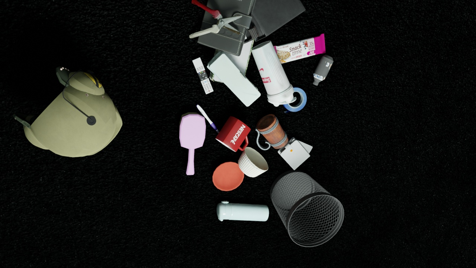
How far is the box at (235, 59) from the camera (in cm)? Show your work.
Endpoints: (210, 79), (253, 39)
True size ≈ 19.6 cm
Size in the image = sqrt((253 - 210)^2 + (79 - 39)^2) = 59 px
Focal length ≈ 340 px
Distance from the camera = focal length * true size / size in the image = 340 * 19.6 / 59 = 112.9 cm
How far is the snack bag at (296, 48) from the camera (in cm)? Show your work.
Endpoints: (277, 55), (324, 42)
True size ≈ 17.3 cm
Size in the image = sqrt((324 - 277)^2 + (55 - 42)^2) = 49 px
Distance from the camera = focal length * true size / size in the image = 340 * 17.3 / 49 = 120.0 cm
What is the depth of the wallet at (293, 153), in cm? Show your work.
Endpoints: (290, 166), (312, 146)
True size ≈ 11.7 cm
Size in the image = sqrt((312 - 290)^2 + (166 - 146)^2) = 30 px
Distance from the camera = focal length * true size / size in the image = 340 * 11.7 / 30 = 132.6 cm
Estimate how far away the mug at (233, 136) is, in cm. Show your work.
Endpoints: (222, 127), (247, 144)
True size ≈ 11.0 cm
Size in the image = sqrt((247 - 222)^2 + (144 - 127)^2) = 30 px
Distance from the camera = focal length * true size / size in the image = 340 * 11.0 / 30 = 124.7 cm
